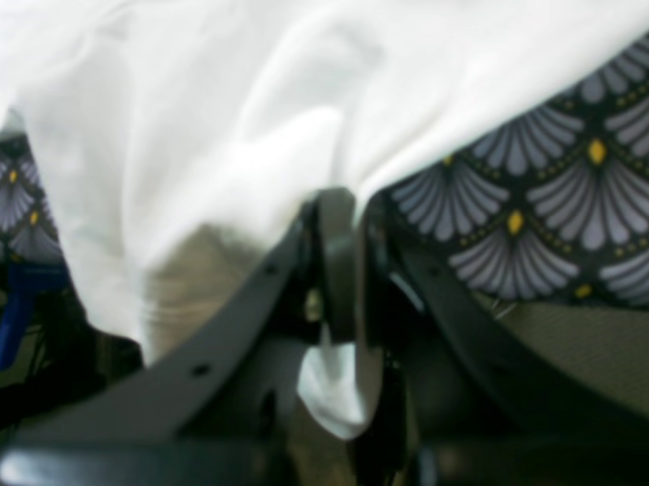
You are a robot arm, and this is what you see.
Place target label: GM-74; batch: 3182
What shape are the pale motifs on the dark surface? They are shaped like open fans.
What depth would a depth sensor at the camera report for the fan-patterned tablecloth at pixel [631, 202], in inches? Answer in a sentence. I'd say 3.5 inches.
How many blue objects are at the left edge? There is one blue object at the left edge.
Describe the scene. A dark gripper is closed on a piece of white fabric, which is bunched up and hangs down between and beside the jaws. Behind it is a dark surface with a pale fan pattern and small yellow accents. A blue object is partly visible at the left edge.
Say the depth of the point at pixel [13, 318]. In inches, please. Tell me briefly. 9.4 inches.
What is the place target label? The place target label is GM-74.
Which sits closer to the camera, the spot at [242, 82] or the spot at [187, 404], in this frame? Tell me briefly. Closer: the spot at [187, 404]
